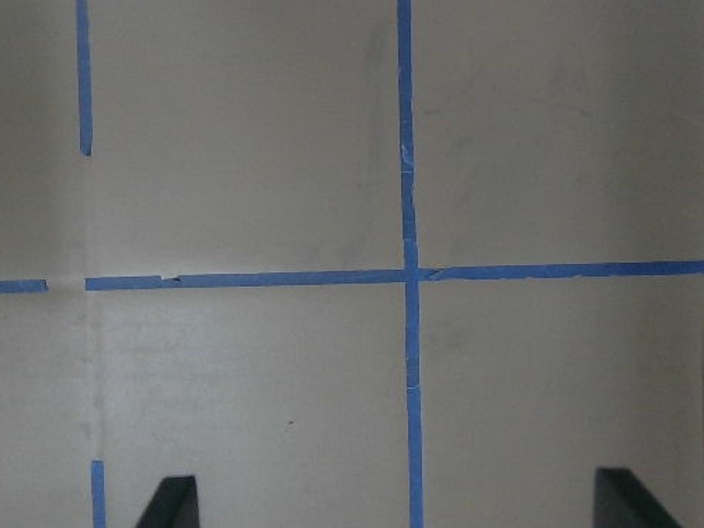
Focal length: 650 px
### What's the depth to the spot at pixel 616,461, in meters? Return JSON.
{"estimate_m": 0.490}

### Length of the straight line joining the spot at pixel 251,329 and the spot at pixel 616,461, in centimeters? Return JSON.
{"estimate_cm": 28.9}

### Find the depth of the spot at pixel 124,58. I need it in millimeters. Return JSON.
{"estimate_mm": 488}

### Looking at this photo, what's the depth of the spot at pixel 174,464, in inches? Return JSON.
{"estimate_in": 19.9}

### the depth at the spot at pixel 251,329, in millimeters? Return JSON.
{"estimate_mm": 496}

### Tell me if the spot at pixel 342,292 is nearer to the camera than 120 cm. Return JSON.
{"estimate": true}

